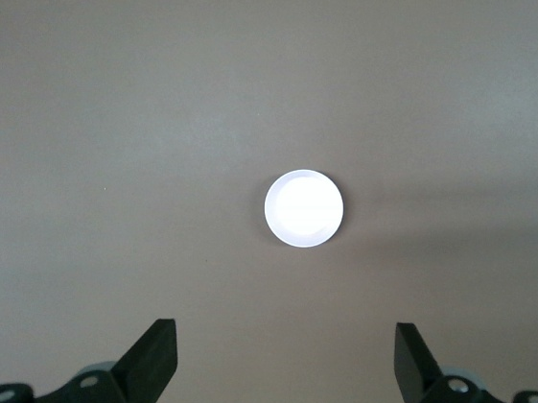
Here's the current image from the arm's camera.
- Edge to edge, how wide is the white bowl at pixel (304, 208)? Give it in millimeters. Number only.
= 127
